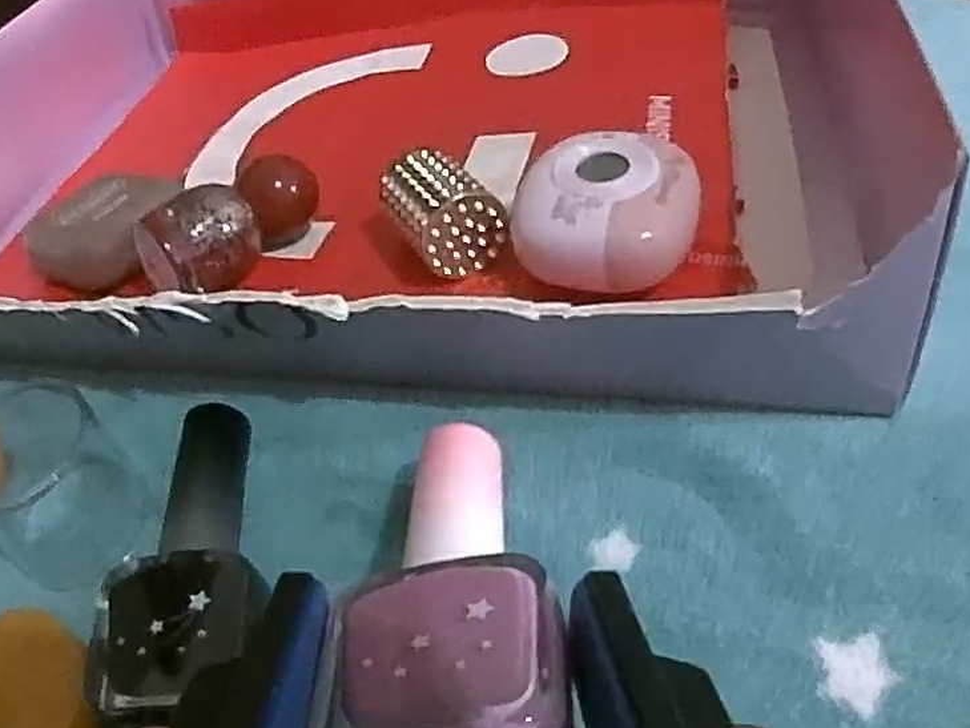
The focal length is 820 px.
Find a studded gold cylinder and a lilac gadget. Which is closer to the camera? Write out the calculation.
Studded gold cylinder: at (439, 206), depth ≈ 20.3 cm
Lilac gadget: at (439, 711), depth ≈ 10.2 cm
Comparison: 10.2 < 20.3
Answer: lilac gadget
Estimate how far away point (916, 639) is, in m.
0.128
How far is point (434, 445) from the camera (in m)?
0.148
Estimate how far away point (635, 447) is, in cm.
17.1
